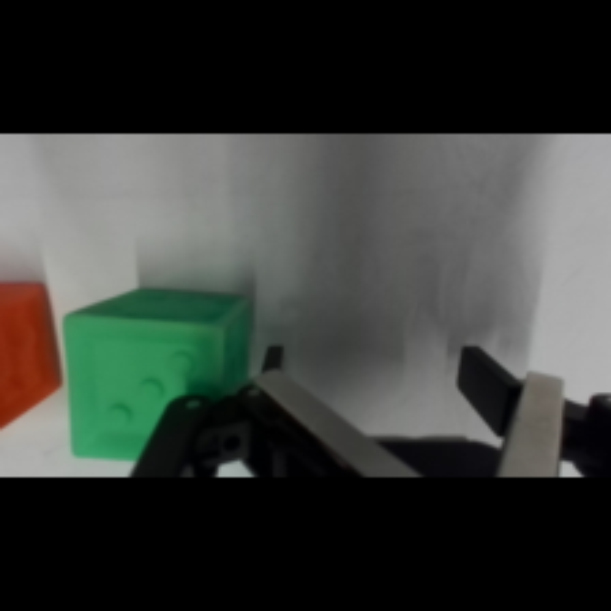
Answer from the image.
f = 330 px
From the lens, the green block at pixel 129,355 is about 11.1 centimetres away.
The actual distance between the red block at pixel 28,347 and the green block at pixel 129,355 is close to 6.2 centimetres.
